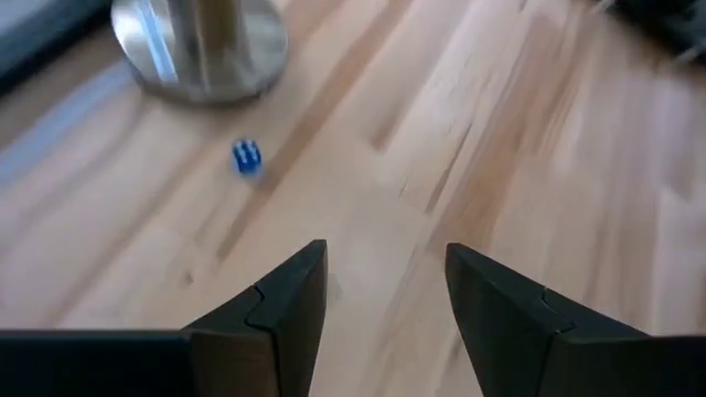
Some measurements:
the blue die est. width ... 15 millimeters
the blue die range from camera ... 202 millimeters
